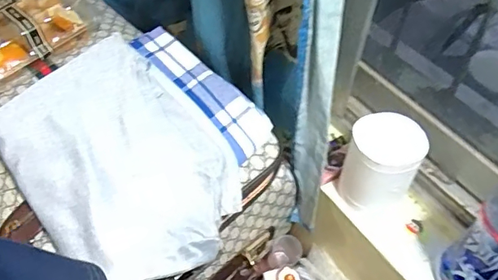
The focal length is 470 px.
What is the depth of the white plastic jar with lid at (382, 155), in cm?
61.1
